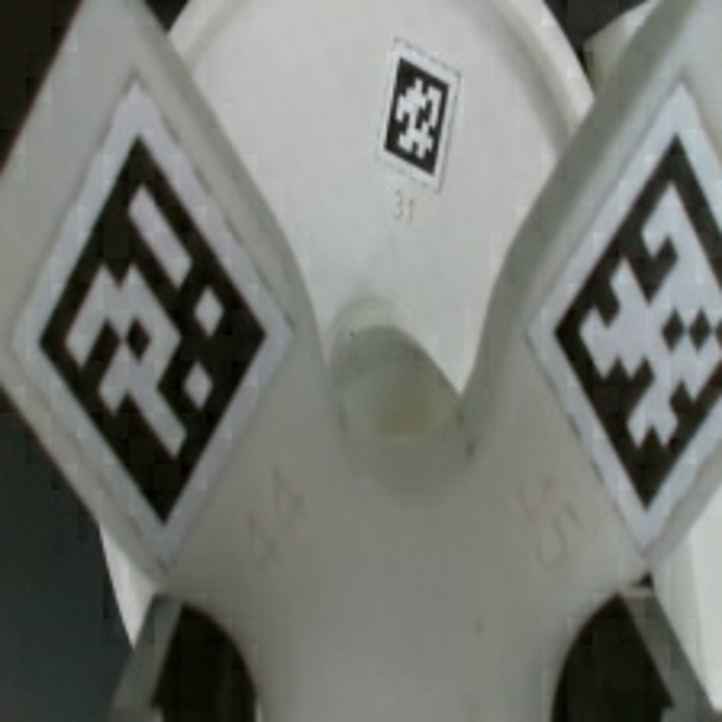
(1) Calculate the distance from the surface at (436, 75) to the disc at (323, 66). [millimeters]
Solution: 42 mm
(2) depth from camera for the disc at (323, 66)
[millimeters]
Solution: 187 mm
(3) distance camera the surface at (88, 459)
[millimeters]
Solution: 63 mm
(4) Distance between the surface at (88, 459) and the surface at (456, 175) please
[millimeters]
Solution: 154 mm
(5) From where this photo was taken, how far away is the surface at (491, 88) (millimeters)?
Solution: 191 mm
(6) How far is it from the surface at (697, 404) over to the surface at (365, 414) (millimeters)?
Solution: 60 mm
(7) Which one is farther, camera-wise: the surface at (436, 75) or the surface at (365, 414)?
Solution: The surface at (436, 75)
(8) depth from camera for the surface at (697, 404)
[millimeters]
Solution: 64 mm
